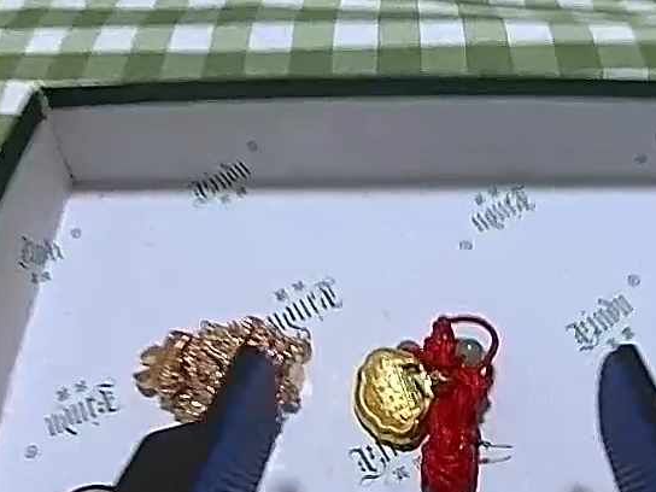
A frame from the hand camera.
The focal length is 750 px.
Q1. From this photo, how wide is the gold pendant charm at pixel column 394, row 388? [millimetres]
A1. 17 millimetres

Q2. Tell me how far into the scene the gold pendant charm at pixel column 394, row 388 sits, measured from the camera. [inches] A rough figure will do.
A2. 6 inches

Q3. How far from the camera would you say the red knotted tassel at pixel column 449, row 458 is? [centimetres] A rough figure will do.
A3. 14 centimetres

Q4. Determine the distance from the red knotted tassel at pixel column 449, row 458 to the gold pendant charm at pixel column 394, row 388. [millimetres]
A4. 21 millimetres

